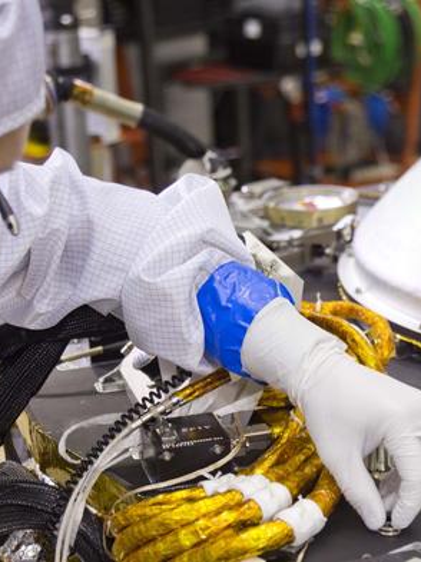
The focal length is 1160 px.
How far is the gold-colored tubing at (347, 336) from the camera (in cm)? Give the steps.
Edges: (309, 309), (380, 368)
Physical size ≈ 10.2 cm
Size in the image = sqrt((380 - 309)^2 + (368 - 309)^2) = 92 px
Depth = focal length * physical size / size in the image = 1160 * 10.2 / 92 = 128.6 cm
